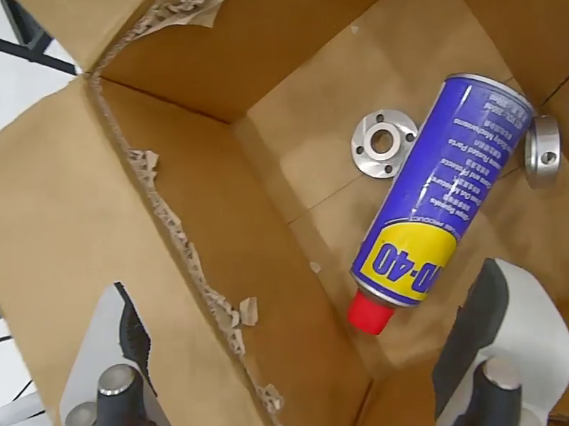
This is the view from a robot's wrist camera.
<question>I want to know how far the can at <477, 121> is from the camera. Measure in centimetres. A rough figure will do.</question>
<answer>That's 22 centimetres.</answer>
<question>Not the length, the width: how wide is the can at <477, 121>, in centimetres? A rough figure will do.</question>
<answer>Approximately 6 centimetres.</answer>
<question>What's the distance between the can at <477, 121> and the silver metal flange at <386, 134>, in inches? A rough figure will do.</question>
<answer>Around 4 inches.</answer>
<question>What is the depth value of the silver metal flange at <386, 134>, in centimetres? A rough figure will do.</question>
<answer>The depth is 30 centimetres.</answer>
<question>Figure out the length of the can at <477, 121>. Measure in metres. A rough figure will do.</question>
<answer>0.20 metres end to end.</answer>
